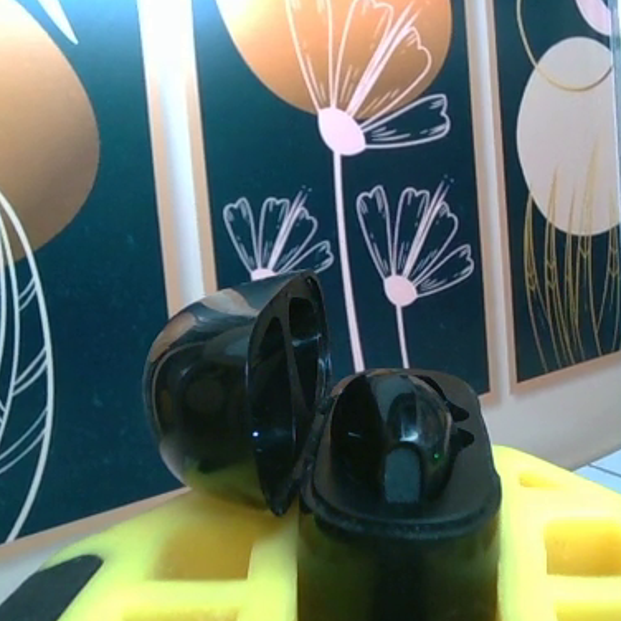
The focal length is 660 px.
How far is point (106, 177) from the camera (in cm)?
51.2
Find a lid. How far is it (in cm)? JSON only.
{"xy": [235, 379], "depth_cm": 6.5}
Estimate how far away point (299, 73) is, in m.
0.606
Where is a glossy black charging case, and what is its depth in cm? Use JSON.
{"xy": [385, 458], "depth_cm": 6.4}
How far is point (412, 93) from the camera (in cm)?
67.9
